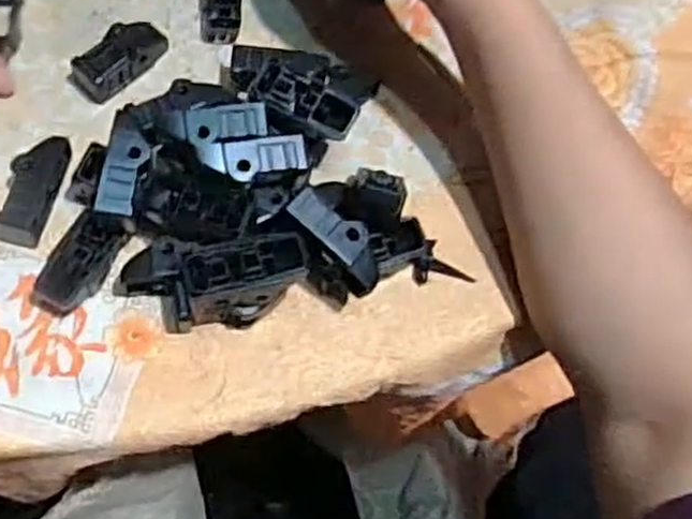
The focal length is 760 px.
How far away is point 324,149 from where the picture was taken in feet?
1.228

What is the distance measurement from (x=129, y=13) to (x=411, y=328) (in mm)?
217

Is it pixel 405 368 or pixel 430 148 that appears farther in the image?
pixel 430 148

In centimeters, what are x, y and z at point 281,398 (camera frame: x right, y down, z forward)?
(-2.8, 5.6, 32.9)

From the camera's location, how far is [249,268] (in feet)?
0.993

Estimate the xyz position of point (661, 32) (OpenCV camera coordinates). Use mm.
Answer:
(173, -127, 430)

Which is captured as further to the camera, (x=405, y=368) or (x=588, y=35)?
(x=588, y=35)

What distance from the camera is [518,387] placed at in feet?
1.906

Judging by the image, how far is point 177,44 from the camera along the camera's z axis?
0.377 m

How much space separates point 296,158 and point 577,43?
195mm

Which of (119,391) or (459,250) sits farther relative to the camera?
(459,250)

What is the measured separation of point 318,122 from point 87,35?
0.139 meters

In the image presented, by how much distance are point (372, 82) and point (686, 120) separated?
0.540 ft

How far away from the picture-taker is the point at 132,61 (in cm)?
35.5

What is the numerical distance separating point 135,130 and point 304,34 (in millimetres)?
127

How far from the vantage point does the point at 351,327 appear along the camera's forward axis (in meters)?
0.345

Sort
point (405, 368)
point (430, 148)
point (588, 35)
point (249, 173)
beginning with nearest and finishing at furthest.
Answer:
point (249, 173), point (405, 368), point (430, 148), point (588, 35)

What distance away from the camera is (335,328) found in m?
0.343

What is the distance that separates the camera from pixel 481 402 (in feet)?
1.934

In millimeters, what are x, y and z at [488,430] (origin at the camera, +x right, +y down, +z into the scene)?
(99, 118, 589)

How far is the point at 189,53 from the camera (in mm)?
376

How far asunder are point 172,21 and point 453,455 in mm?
382

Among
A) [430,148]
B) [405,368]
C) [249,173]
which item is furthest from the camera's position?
[430,148]
